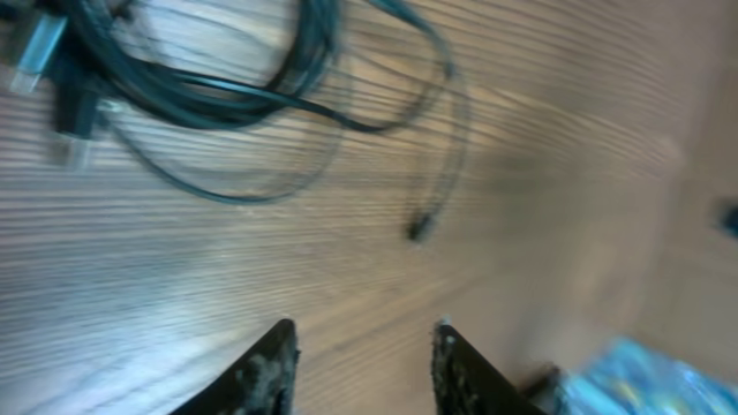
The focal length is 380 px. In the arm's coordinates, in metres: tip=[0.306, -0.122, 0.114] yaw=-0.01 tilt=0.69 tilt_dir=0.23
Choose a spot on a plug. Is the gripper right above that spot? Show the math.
Plug: pixel (42, 23)
Spot straight below the gripper: (212, 217)
Offset right in the picture ≈ -0.050 m
Offset up in the picture ≈ 0.083 m
Picture right, in the arm's axes = (cos(yaw), sin(yaw)) = (cos(-0.01), sin(-0.01)) = (1.000, -0.010)
Picture up, in the arm's axes = (-sin(yaw), cos(yaw)) = (0.010, 1.000)
Move = offset right × picture right + offset up × picture up = -0.050 × (1.000, -0.010) + 0.083 × (0.010, 1.000) = (-0.049, 0.084) m
Target = tip + move = (0.306, -0.122) + (-0.049, 0.084) = (0.257, -0.038) m
Distance to move = √((-0.049)² + 0.084²) = 0.097 m
Lined up (within 0.02 m)? 0.097 ≥ 0.02, so no
